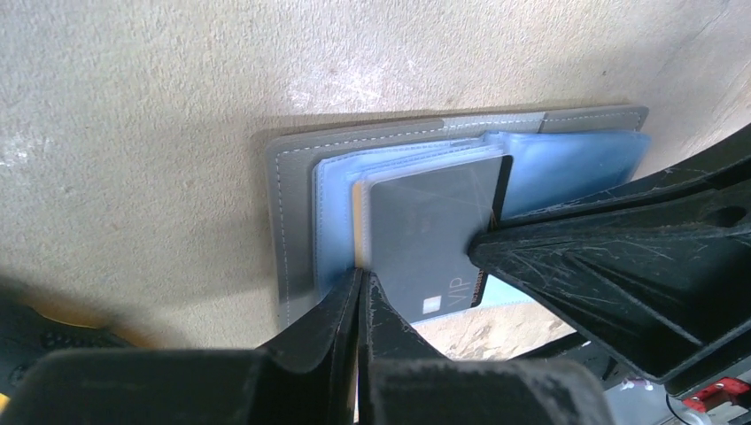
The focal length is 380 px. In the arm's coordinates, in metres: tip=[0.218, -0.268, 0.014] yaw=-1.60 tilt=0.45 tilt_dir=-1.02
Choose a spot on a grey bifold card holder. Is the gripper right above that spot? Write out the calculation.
Grey bifold card holder: at (296, 152)
Where the gripper would land: (354, 265)
Error right in the image ≈ -0.019 m
Error up in the image ≈ 0.054 m
Image right, in the arm's axes = (cos(yaw), sin(yaw)) = (cos(-1.60), sin(-1.60)) = (-0.029, -1.000)
Image up, in the arm's axes = (-sin(yaw), cos(yaw)) = (1.000, -0.029)
Move = error right · image right + error up · image up = -0.019 · (-0.029, -1.000) + 0.054 · (1.000, -0.029) = (0.055, 0.017) m
Goal = tip + move = (0.218, -0.268) + (0.055, 0.017) = (0.273, -0.251) m
Distance to move = √(0.055² + 0.017²) = 0.058 m
Lined up (within 0.02 m)? 0.058 ≥ 0.02, so no
